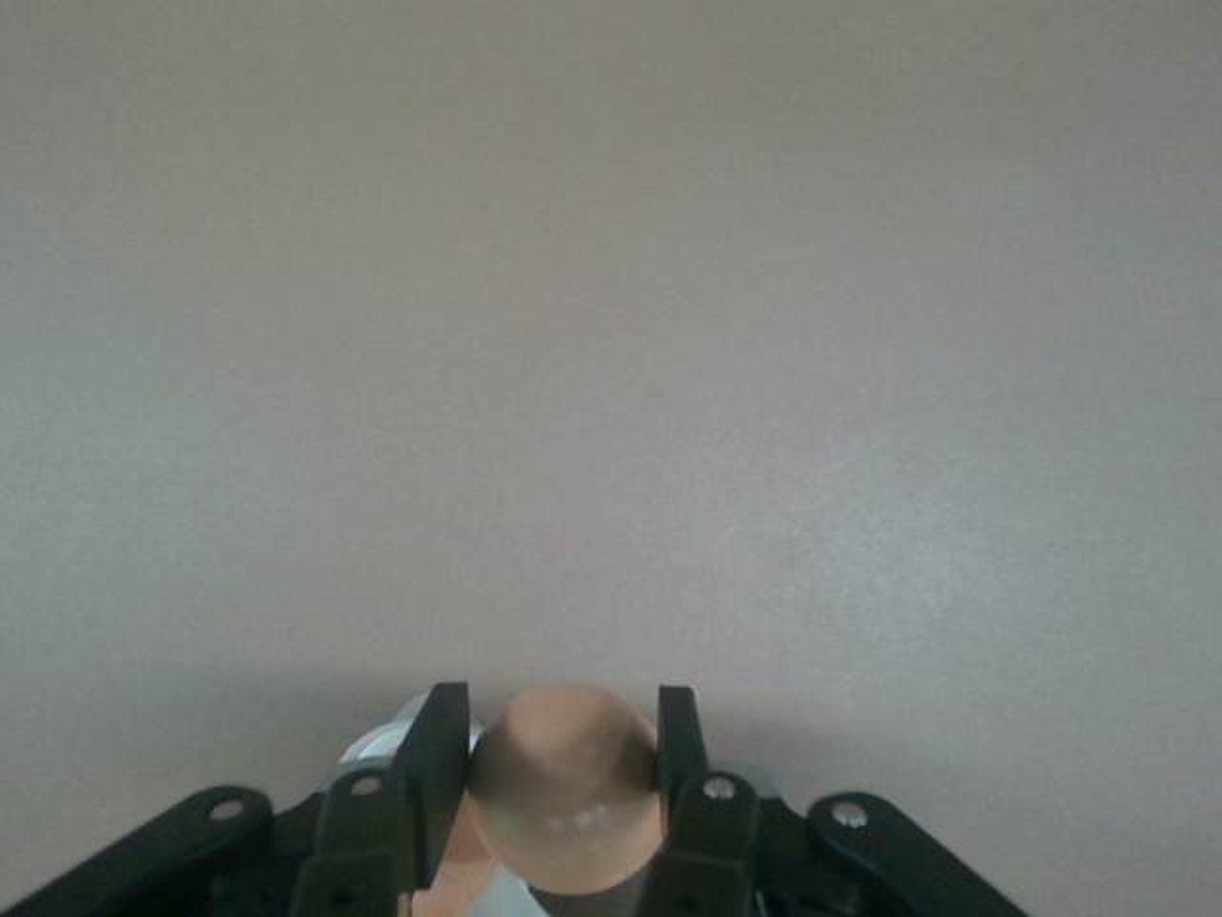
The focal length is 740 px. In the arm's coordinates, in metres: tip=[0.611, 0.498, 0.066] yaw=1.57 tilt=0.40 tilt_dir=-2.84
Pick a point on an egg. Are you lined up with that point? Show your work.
Egg: at (564, 786)
Where the gripper would land: (567, 730)
Error right in the image ~ 0.003 m
Error up in the image ~ -0.009 m
Image right, in the arm's axes = (cos(yaw), sin(yaw)) = (cos(1.57), sin(1.57)) = (0.001, 1.000)
Image up, in the arm's axes = (-sin(yaw), cos(yaw)) = (-1.000, 0.001)
Move = error right * image right + error up * image up = 0.003 * (0.001, 1.000) + (-0.009) * (-1.000, 0.001) = (0.009, 0.003) m
New position = tip + move = (0.611, 0.498) + (0.009, 0.003) = (0.620, 0.501) m
Length of the move = sqrt(0.009**2 + 0.003**2) = 0.009 m
Lined up (within 0.02 m)? 0.009 < 0.02, so yes
